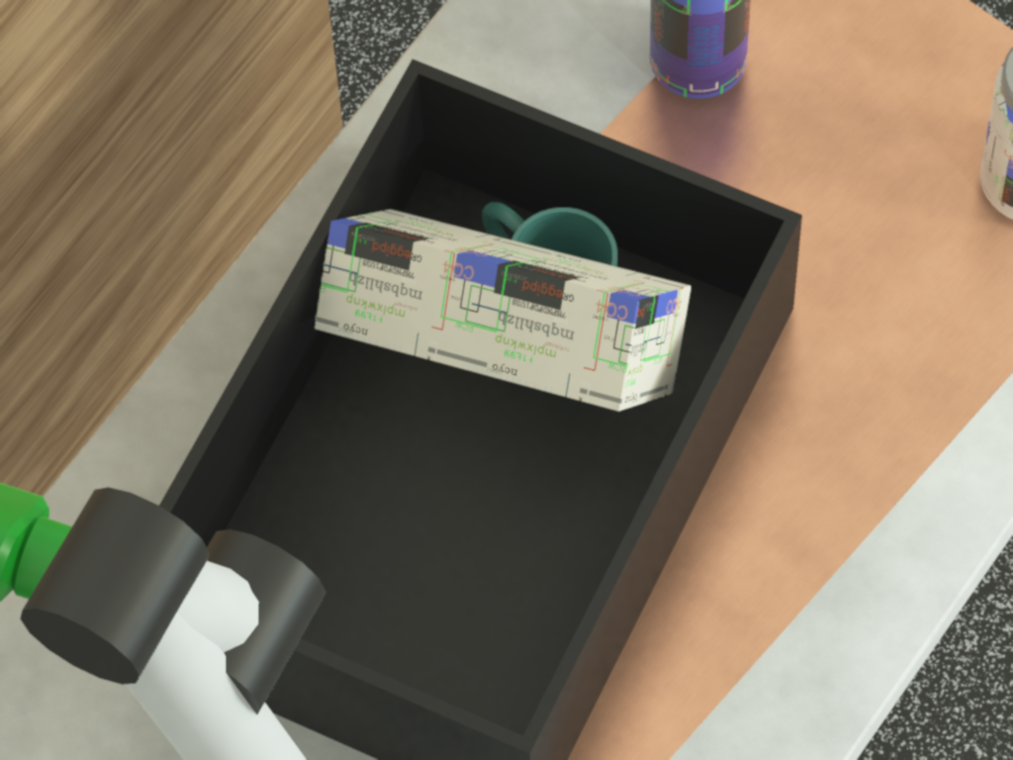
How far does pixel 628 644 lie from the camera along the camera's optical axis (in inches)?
92.46

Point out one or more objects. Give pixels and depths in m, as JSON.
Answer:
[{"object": "box", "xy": [503, 308], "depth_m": 2.294}]

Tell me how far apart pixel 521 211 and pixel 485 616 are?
0.916ft

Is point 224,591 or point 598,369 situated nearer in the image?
point 224,591

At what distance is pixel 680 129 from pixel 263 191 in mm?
624

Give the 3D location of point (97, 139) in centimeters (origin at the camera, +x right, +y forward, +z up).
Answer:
(-28.5, 272.9, 16.8)

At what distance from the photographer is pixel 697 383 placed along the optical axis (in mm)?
2423

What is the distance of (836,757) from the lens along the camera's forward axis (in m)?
2.314

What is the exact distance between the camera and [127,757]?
2.323 m

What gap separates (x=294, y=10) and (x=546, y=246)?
0.554 meters

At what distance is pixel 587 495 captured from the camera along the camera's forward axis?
7.842ft

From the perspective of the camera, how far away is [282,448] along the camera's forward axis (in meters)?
2.409

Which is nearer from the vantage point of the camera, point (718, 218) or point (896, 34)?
point (718, 218)

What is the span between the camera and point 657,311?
89.84 inches

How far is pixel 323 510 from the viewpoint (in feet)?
7.840

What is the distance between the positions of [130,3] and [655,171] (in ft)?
1.553

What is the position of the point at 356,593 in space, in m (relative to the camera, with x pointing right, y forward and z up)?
(-0.090, 2.364, -0.129)

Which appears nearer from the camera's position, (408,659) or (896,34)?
(408,659)
